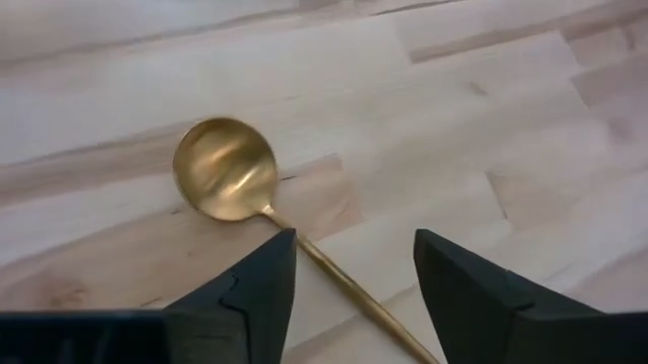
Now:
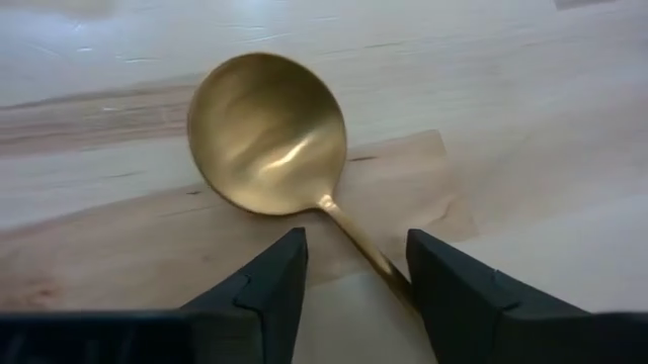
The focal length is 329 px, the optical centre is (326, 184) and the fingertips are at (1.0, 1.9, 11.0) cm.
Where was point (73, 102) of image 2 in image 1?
[76, 154]
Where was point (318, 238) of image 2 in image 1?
[263, 233]
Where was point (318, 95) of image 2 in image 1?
[259, 143]
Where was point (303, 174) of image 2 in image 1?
[252, 193]
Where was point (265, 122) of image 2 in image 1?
[226, 162]
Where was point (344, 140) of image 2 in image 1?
[275, 168]
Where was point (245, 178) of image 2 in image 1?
[212, 200]
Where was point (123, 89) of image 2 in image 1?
[112, 141]
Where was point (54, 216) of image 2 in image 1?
[75, 239]
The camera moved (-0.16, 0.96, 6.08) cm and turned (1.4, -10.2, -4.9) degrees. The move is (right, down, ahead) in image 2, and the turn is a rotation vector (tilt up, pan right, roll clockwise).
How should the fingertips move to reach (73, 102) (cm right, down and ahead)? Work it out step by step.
In image 1: (76, 154)
Lens distortion: small
Corrected for the turn = (76, 154) rotated by (-1.4, 10.2, 4.9) degrees = (161, 148)
Parallax in x = 161 - 73 = 88 px
Pixels from centre = 161 - 326 = -165 px
Depth = (focal length * move right - pixels from centre * move ahead) / parallax = (329 * (-0.16) - (-165) * 6.08) / 88 = (-52.64 - (-1003.2)) / 88 = 950.56 / 88 = 10.8 cm
Right of the camera = (x - centre x) * depth / focal length = (73 - 326) * 10.8 / 329 = -8.3 cm
Down from the camera = (y - centre y) * depth / focal length = (102 - 184) * 10.8 / 329 = -2.7 cm
Offset = (right, down, depth) - fingertips = (-8.3, -2.7, 10.8) - (1.0, 1.9, 11.0) = (-9.3, -4.6, -0.2) cm
Between the fingers? no
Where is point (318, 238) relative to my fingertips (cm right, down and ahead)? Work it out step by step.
In image 1: (263, 233)
Lens distortion: small
Corrected for the turn = (263, 233) rotated by (-1.4, 10.2, 4.9) degrees = (318, 237)
Parallax in y = 237 - 238 = -1 px, too small to triangulate
Estimated depth ~ 10.9 cm
Right of the camera = (x - centre x) * depth / focal length = (318 - 326) * 10.9 / 329 = -0.3 cm
Down from the camera = (y - centre y) * depth / focal length = (238 - 184) * 10.9 / 329 = 1.8 cm
Offset = (right, down, depth) - fingertips = (-0.3, 1.8, 10.9) - (1.0, 1.9, 11.0) = (-1.3, -0.1, -0.1) cm
Between the fingers? yes
